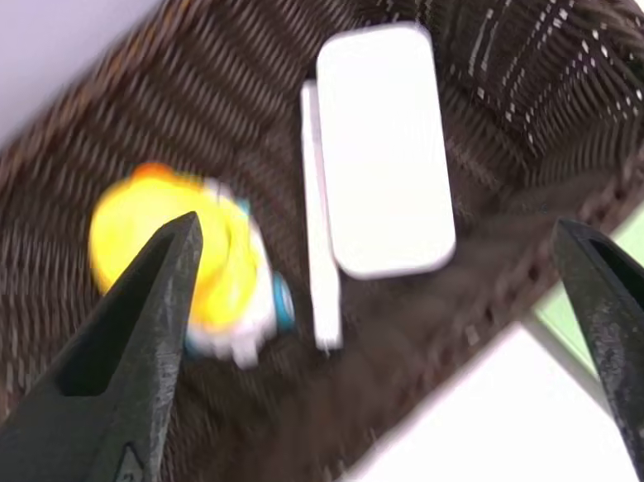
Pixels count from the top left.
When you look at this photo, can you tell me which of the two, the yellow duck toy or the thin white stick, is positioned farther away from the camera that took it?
The thin white stick.
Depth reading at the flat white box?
26.8 centimetres.
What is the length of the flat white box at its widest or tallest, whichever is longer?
13.2 centimetres.
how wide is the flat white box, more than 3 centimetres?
Yes.
